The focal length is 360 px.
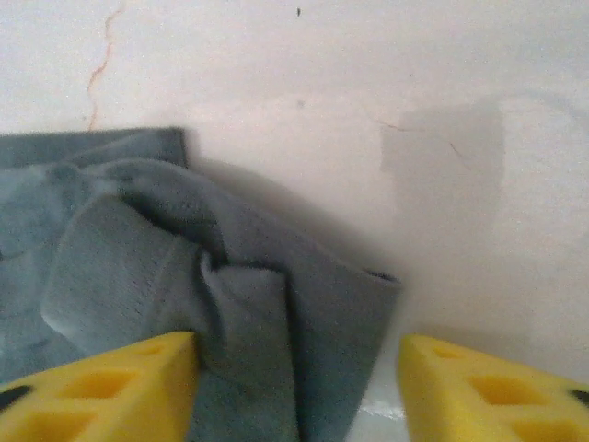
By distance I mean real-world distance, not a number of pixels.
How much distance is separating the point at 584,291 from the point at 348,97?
0.07m

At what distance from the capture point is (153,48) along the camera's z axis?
0.354ft

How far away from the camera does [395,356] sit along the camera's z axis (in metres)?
0.10

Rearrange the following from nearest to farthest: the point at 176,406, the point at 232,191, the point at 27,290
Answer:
the point at 176,406, the point at 232,191, the point at 27,290

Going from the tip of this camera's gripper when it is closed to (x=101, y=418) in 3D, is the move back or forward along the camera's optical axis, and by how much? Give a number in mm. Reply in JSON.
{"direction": "back", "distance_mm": 38}

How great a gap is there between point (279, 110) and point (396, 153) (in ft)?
0.11

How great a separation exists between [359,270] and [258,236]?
0.086 feet

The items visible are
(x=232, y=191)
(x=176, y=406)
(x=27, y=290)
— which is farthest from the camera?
(x=27, y=290)

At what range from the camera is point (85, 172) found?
0.359ft

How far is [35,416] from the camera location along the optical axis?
2.30 inches

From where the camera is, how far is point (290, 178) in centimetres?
10.0

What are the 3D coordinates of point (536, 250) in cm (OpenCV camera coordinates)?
(5.6, 0.7, 8.3)

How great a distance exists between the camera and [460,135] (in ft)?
0.28

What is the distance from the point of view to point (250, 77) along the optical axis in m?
0.10

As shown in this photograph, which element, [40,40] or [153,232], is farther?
[40,40]

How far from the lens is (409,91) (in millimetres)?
86

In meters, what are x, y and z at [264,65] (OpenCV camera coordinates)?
(-0.008, -0.042, 0.097)

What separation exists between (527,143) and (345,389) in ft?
0.24

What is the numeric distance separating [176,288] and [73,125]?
76mm

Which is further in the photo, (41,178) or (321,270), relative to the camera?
(41,178)

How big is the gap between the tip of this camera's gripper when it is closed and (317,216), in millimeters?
36

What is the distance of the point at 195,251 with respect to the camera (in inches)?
3.64

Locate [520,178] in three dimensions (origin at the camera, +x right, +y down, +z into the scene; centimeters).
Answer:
(5.2, -1.0, 8.2)

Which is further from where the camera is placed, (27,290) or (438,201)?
(27,290)

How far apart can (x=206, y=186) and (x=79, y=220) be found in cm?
3.5

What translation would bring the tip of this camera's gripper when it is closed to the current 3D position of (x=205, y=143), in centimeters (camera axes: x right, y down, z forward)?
(-2.7, -5.7, 1.3)

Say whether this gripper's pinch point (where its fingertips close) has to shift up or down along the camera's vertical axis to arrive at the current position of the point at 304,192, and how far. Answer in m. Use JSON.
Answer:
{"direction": "up", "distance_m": 0.041}
